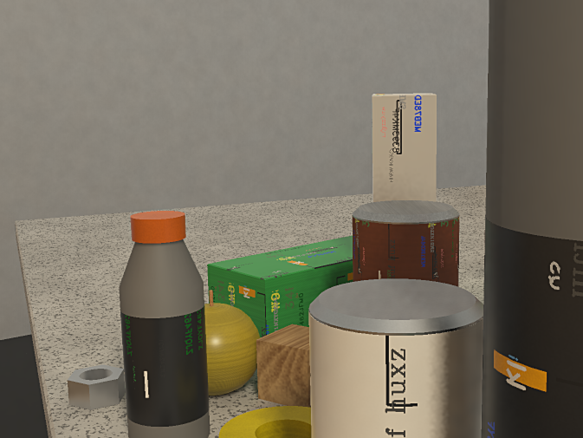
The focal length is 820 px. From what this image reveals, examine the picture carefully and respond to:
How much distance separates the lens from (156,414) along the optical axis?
0.45 metres

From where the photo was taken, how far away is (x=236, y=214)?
1.26m

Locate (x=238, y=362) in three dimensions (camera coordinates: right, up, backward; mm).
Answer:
(-33, -89, -514)

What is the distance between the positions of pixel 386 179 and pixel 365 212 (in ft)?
0.24

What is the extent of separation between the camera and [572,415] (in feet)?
0.79

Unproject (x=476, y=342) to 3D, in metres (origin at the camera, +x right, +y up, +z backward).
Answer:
(0.074, -0.049, -0.326)

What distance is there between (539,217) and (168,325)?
254 millimetres

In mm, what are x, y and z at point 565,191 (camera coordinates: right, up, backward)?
(77, 8, -231)

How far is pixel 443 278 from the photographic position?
1.605ft

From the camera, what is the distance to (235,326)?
1.702ft

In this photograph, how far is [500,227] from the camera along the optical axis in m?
0.26

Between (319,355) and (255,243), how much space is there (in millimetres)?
702

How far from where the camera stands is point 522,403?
0.827 feet

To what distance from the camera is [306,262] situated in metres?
0.61

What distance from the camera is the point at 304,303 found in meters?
0.59
